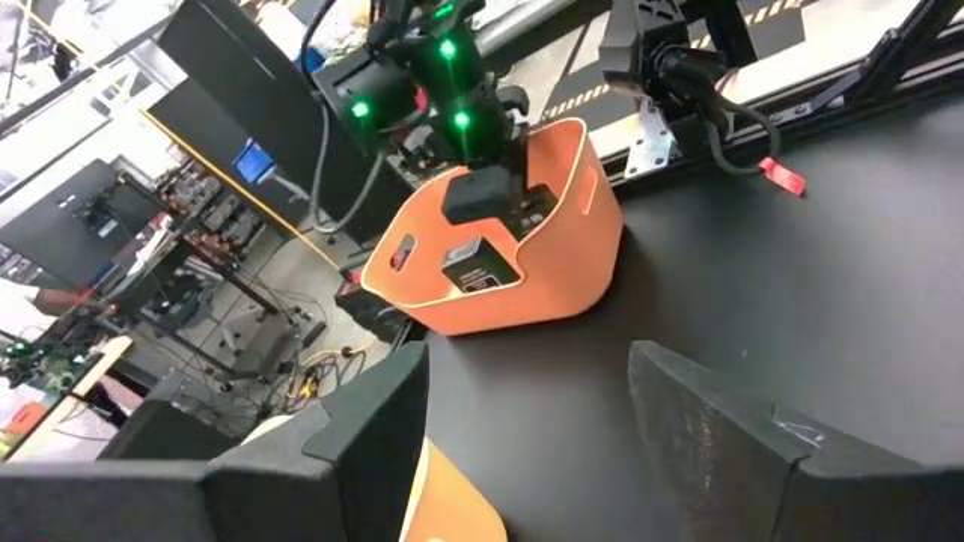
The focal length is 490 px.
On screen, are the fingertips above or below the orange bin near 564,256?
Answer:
below
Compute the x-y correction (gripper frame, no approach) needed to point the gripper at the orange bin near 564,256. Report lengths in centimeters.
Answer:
5.5 right / 7.2 down
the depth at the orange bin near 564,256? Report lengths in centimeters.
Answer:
41.9
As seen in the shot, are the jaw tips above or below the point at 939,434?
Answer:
above
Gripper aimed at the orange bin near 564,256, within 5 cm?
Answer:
no
